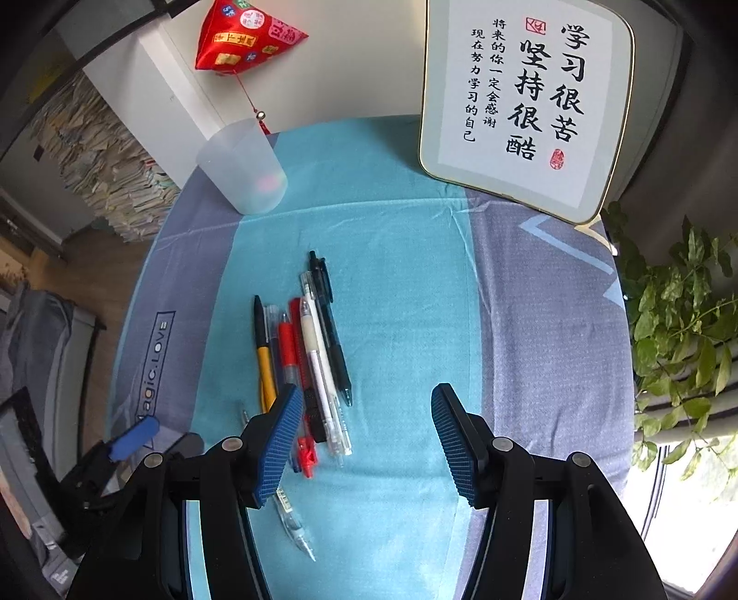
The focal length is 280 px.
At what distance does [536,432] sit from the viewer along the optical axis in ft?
0.555

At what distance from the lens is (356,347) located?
8.70 inches

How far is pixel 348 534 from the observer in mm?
168

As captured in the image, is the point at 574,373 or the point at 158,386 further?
the point at 158,386

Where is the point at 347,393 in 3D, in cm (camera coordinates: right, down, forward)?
(-1.5, 5.8, 20.4)

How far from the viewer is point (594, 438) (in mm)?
154

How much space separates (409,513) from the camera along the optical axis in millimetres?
167

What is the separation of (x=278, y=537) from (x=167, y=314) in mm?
265

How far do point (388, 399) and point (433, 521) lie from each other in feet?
0.330

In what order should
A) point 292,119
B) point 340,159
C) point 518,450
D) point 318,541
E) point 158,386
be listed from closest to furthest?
point 518,450 → point 318,541 → point 158,386 → point 340,159 → point 292,119

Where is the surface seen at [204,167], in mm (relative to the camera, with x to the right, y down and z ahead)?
(-166, -151, 227)

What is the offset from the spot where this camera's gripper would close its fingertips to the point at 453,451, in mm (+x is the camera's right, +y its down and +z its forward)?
(29, 10, -43)

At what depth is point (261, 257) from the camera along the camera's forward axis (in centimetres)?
27.3

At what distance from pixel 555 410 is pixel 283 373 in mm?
217

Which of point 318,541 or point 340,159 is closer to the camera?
point 318,541

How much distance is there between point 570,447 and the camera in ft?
0.517

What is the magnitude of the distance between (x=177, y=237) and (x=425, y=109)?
346 mm

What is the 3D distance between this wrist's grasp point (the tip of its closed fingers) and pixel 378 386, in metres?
0.080

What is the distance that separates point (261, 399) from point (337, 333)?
0.084m

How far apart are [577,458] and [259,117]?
0.611 meters

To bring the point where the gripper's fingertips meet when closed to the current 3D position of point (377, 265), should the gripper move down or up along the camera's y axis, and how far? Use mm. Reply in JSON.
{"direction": "up", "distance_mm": 79}

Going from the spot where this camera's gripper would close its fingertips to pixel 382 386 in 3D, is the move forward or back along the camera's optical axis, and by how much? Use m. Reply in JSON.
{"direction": "forward", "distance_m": 0.077}

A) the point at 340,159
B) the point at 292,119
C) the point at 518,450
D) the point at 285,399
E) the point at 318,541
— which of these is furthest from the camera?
the point at 292,119

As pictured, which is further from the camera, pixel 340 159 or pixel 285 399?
pixel 340 159

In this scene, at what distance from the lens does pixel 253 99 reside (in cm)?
47.1

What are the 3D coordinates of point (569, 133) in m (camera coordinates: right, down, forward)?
(0.179, -0.160, 0.163)

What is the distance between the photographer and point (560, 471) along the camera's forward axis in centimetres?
6.2
